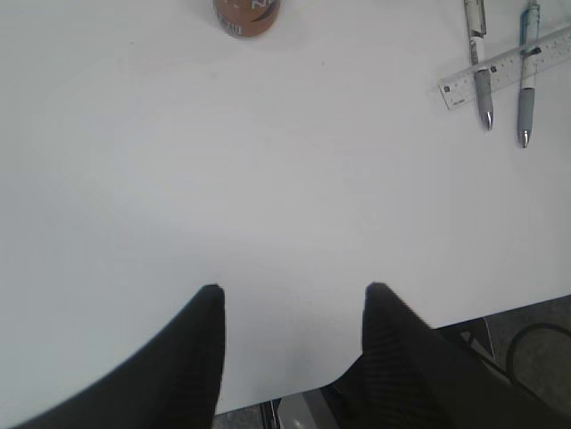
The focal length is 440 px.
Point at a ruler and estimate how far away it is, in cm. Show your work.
Position in the image: (457, 87)
Edges: (503, 54), (515, 82)
Size in the image = sqrt((515 - 503)^2 + (82 - 54)^2) = 30 px
Physical size ≈ 2.9 cm
Depth = focal length * physical size / size in the image = 440 * 2.9 / 30 = 42.5 cm
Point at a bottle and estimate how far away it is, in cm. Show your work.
Position in the image: (244, 18)
Edges: (218, 18), (275, 18)
Size in the image = 275 - 218 = 57 px
Physical size ≈ 4.8 cm
Depth = focal length * physical size / size in the image = 440 * 4.8 / 57 = 37.1 cm
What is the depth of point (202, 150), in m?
0.385
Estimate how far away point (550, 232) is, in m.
0.414
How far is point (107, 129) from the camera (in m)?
0.377
